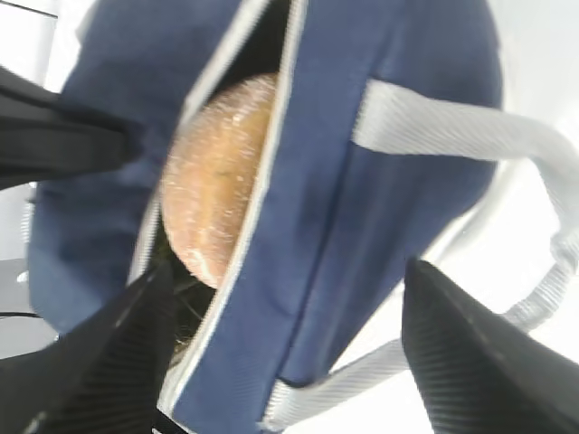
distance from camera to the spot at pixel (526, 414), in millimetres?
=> approx. 62mm
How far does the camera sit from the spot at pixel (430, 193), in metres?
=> approx. 0.144m
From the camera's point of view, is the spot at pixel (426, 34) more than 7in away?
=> no
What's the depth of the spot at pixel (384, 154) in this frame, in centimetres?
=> approx. 13.2cm
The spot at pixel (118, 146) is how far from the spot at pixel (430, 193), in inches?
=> approx. 5.0in
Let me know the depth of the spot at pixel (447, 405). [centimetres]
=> approx. 9.2cm
